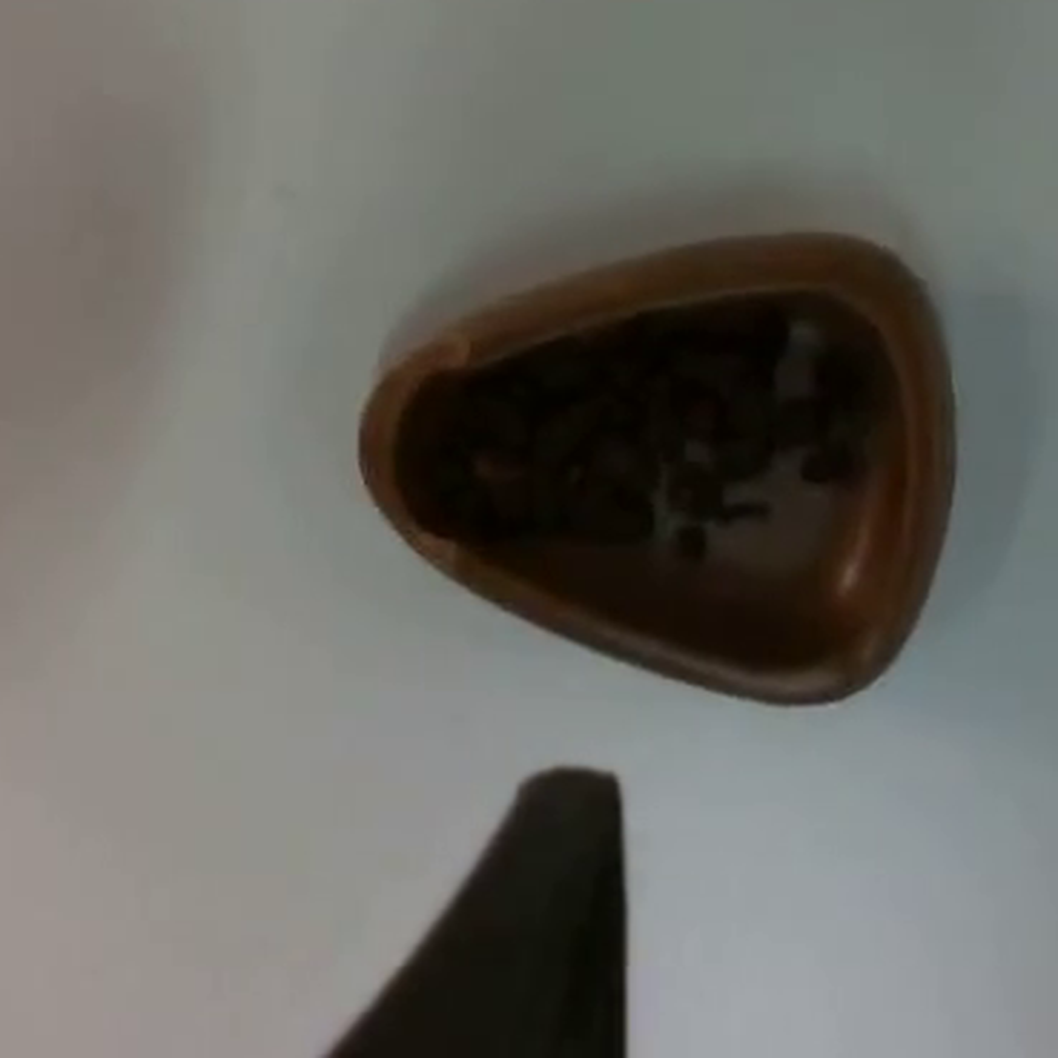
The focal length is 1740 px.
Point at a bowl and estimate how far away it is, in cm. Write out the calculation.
Pixel: (798, 612)
Endpoints: (362, 470), (953, 470)
Apparent span = 953 - 362 = 591 px
Physical span ~ 9.6 cm
Depth = focal length * physical span / apparent span = 1740 * 9.6 / 591 = 28.3 cm
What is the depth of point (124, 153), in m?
0.297
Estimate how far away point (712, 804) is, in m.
0.305
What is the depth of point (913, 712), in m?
0.302
